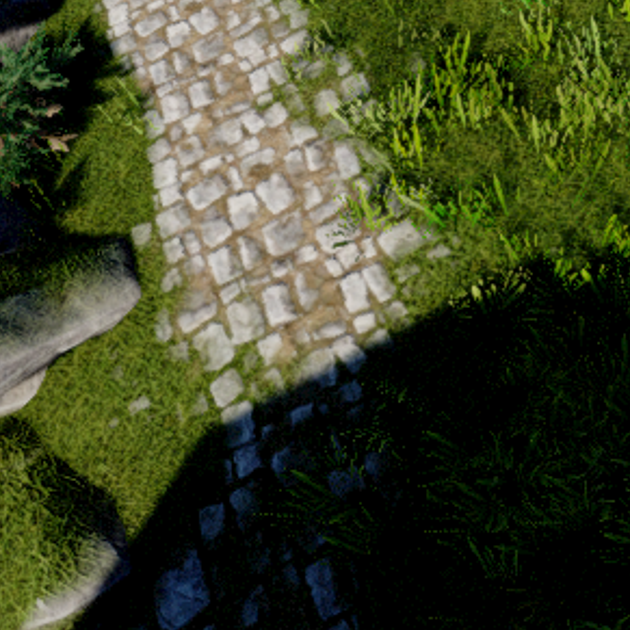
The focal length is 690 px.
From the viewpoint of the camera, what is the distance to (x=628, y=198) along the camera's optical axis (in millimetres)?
5380

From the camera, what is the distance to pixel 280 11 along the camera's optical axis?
7449 millimetres

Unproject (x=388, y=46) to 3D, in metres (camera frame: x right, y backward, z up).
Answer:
(0.78, -6.90, 2.85)

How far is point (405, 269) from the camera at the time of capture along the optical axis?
5.77 metres

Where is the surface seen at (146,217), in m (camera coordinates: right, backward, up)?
(-1.62, -6.89, 1.01)

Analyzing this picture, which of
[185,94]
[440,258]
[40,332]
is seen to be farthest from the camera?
[185,94]

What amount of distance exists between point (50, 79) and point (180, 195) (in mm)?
2320

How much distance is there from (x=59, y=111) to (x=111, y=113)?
54 cm

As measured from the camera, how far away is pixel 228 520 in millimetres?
5477

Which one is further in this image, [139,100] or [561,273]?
[139,100]

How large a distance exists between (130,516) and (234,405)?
1.09 metres

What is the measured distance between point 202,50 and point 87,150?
1.66 metres

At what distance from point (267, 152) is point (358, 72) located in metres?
1.24

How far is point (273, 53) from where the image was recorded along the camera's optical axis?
7.23 metres

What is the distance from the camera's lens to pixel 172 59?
7695 millimetres

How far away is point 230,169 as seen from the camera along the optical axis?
6.78m

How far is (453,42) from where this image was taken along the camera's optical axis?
6.89 metres

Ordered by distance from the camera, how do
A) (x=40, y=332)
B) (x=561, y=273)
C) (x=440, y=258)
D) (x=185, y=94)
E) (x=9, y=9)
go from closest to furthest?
1. (x=561, y=273)
2. (x=440, y=258)
3. (x=40, y=332)
4. (x=185, y=94)
5. (x=9, y=9)

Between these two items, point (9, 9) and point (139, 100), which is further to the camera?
point (9, 9)

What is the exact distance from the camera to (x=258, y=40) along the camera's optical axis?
738 cm

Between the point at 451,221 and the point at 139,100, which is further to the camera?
the point at 139,100

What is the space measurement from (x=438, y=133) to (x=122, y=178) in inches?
129

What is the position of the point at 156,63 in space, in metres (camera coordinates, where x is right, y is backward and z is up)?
(-1.79, -7.74, 2.91)
